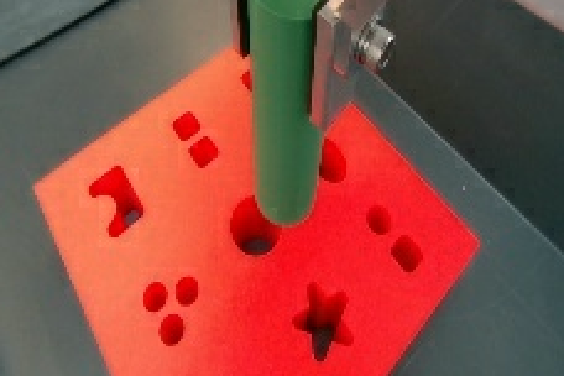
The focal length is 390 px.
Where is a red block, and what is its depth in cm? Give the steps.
Position in the image: (196, 307)
Edge pixels: (110, 371), (406, 161)
Span in pixels = sqrt((406 - 110)^2 + (371 - 161)^2) = 363 px
True span ≈ 23.0 cm
Depth = focal length * true span / span in pixels = 390 * 23.0 / 363 = 24.7 cm
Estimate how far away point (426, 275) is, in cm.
25.6
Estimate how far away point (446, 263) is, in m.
0.260
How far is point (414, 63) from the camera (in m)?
0.371
